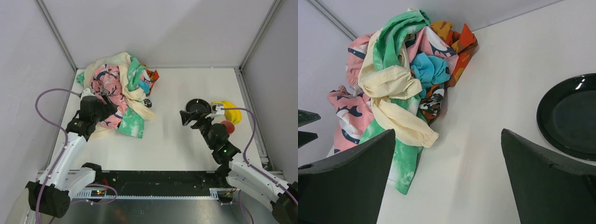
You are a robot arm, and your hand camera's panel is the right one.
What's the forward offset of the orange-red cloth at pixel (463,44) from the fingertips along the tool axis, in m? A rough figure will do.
0.36 metres
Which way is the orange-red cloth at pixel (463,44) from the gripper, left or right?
right
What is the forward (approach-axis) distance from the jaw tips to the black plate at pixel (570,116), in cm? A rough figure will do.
9 centimetres
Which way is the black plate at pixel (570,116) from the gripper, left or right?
right
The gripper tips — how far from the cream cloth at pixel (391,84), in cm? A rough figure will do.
28 centimetres
